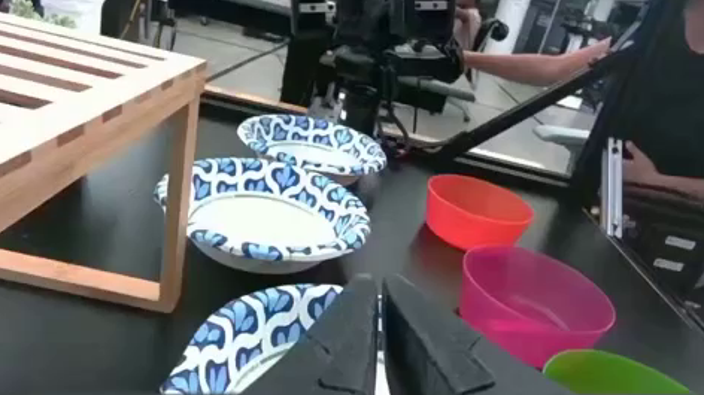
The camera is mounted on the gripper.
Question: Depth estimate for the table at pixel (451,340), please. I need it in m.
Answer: That's 0.072 metres.

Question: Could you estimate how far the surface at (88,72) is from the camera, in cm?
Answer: Looks like 20.7 centimetres.

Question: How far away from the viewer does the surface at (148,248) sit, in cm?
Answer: It's 38.4 centimetres away.

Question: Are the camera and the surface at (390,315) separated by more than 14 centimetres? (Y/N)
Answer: N

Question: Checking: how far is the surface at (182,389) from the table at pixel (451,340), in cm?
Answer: Somewhere around 18.6 centimetres.

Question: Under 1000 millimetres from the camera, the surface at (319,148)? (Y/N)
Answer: Y

